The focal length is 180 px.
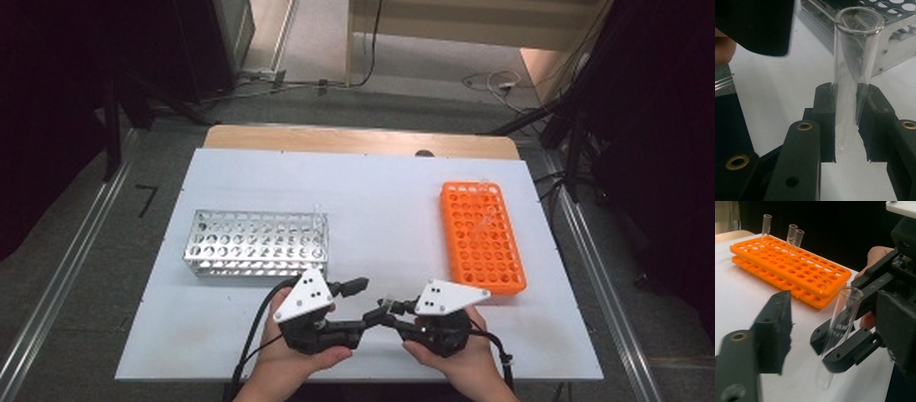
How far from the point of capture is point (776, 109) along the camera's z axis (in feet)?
0.78

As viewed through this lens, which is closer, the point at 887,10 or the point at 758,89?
the point at 887,10

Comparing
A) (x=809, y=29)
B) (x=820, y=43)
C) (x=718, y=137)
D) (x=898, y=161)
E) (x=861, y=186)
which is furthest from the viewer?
(x=809, y=29)

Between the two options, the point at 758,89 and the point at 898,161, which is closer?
the point at 898,161

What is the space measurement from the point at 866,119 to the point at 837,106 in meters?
0.01

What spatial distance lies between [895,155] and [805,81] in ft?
0.66

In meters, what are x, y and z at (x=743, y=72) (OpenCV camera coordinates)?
(-0.110, -0.043, 0.290)

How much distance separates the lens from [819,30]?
0.34 metres

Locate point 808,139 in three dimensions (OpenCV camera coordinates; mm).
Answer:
(-2, 14, 66)

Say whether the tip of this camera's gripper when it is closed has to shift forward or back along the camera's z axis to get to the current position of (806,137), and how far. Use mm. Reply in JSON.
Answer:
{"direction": "back", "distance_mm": 44}

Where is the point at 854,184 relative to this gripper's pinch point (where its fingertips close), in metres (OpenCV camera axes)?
(0.017, 0.073, 0.058)

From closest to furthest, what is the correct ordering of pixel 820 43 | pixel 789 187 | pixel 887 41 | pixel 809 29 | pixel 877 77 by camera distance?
1. pixel 789 187
2. pixel 887 41
3. pixel 877 77
4. pixel 820 43
5. pixel 809 29

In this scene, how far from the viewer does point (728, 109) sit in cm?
30.2

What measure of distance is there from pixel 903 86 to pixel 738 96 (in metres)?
0.23

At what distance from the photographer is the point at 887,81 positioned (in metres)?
0.24

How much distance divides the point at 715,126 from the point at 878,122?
274mm

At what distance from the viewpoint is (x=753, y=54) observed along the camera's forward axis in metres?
0.32

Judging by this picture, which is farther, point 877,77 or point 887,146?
point 877,77

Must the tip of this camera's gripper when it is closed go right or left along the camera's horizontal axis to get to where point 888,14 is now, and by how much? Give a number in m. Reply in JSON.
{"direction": "right", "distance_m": 0.068}

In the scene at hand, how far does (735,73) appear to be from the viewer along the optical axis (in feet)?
0.96

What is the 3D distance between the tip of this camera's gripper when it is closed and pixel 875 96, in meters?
0.03

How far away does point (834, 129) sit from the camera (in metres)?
0.08

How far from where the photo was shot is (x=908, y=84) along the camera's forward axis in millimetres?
233

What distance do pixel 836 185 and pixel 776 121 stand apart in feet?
0.34

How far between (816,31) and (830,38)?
0.04m

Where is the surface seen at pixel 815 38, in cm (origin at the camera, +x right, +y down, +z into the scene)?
(0.1, -10.8, 32.0)

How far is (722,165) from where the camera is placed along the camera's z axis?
0.06 m
